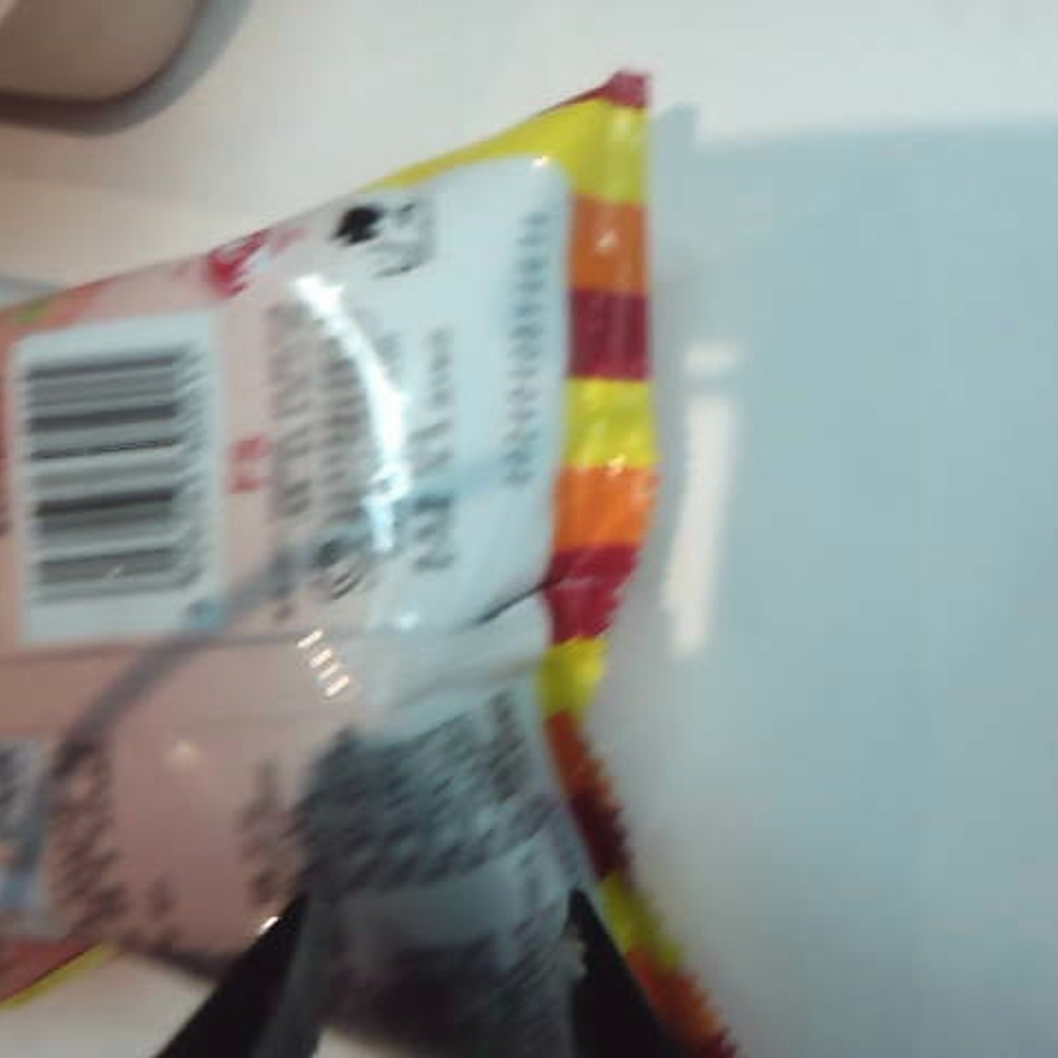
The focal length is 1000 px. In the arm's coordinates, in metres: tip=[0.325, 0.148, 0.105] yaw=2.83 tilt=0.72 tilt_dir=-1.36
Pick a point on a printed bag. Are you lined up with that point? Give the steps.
Printed bag: at (263, 554)
Spot straight below the gripper: (574, 838)
Error right in the picture ≈ -0.028 m
Error up in the picture ≈ 0.034 m
Picture right, in the arm's axes = (cos(yaw), sin(yaw)) = (cos(2.83), sin(2.83)) = (-0.952, 0.307)
Picture up, in the arm's axes = (-sin(yaw), cos(yaw)) = (-0.307, -0.952)
Move = error right * picture right + error up * picture up = -0.028 * (-0.952, 0.307) + 0.034 * (-0.307, -0.952) = (0.016, -0.041) m
New position = tip + move = (0.325, 0.148) + (0.016, -0.041) = (0.341, 0.107) m
Length of the move = sqrt(0.016^2 + (-0.041)^2) = 0.044 m
Lined up (within 0.02 m)? 0.044 >= 0.02, so no
